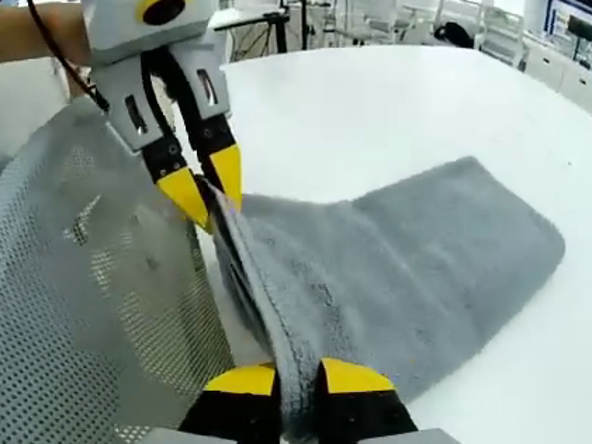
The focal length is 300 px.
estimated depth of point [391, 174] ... 334 mm
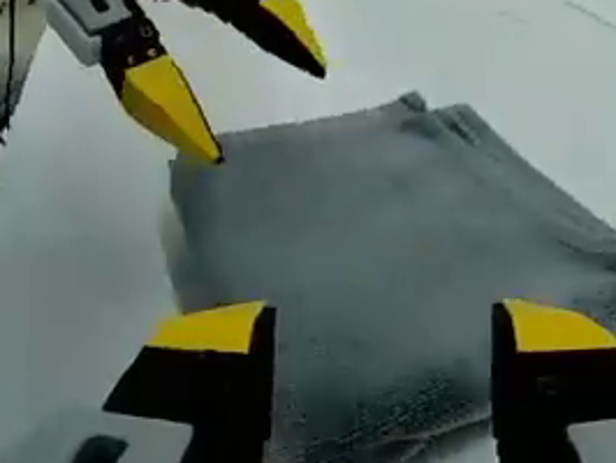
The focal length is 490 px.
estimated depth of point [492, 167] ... 243 mm
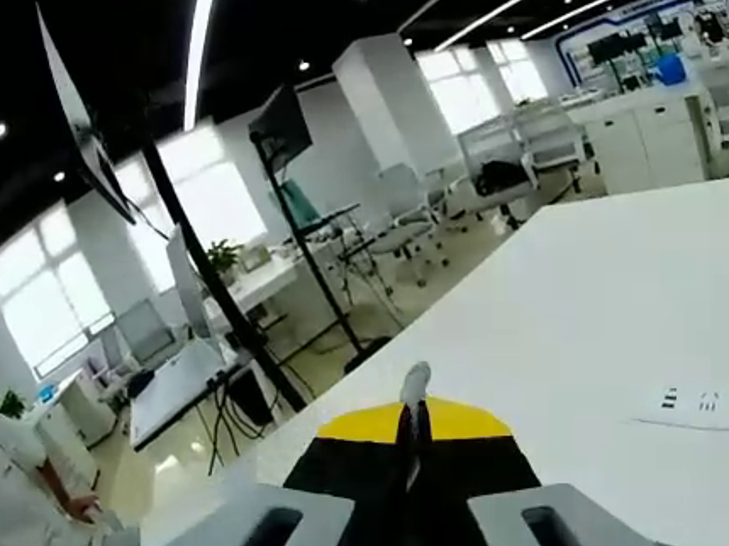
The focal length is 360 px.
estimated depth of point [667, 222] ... 469 mm
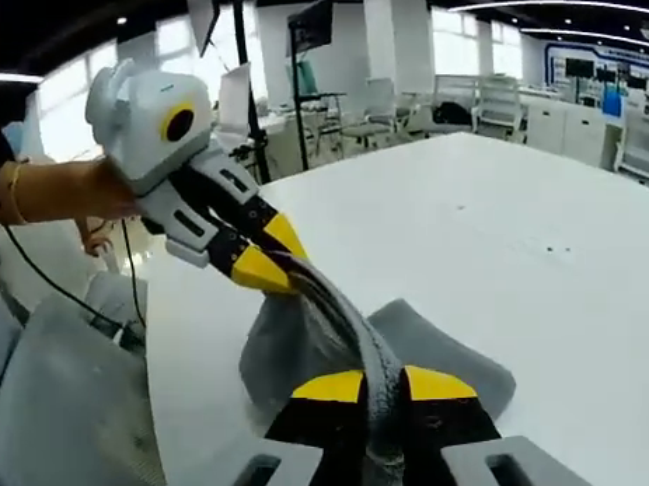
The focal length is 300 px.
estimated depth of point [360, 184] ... 722 mm
